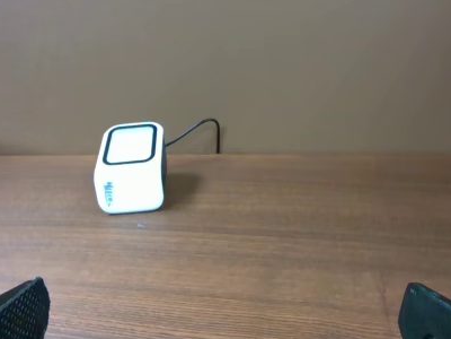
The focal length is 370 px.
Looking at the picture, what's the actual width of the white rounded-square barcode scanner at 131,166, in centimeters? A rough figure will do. 9
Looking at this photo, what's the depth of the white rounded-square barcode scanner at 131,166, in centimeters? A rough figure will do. 48
